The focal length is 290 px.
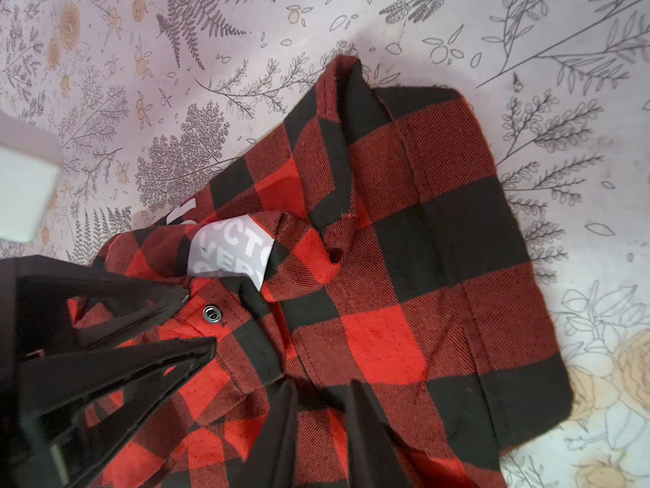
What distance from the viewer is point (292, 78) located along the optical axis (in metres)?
0.184

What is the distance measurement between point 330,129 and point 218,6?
0.142 metres

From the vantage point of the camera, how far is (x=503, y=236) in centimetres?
13.2

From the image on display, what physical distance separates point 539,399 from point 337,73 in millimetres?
172

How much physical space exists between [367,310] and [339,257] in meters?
0.032

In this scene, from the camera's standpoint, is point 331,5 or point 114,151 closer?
point 331,5

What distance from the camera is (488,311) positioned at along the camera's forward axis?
137mm

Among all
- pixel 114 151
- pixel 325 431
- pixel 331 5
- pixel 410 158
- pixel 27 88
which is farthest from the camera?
pixel 27 88

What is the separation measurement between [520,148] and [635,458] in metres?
0.136

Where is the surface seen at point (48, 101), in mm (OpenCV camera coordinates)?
(-317, -153, 323)

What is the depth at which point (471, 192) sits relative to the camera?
0.132 m

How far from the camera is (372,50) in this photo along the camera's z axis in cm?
16.0

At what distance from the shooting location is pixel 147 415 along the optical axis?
0.453 ft

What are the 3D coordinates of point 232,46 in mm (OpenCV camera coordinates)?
(-66, -132, 202)

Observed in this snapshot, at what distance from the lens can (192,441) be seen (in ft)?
0.750

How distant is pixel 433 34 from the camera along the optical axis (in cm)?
14.6

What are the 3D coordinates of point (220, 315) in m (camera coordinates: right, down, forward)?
(-0.060, 0.038, 0.169)

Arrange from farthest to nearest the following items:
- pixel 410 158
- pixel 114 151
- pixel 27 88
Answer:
pixel 27 88 → pixel 114 151 → pixel 410 158

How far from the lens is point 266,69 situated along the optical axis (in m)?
0.192

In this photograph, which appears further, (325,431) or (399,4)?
(325,431)

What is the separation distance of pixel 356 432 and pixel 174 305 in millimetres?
120

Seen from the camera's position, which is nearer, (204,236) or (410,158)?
(410,158)

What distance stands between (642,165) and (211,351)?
0.212 meters
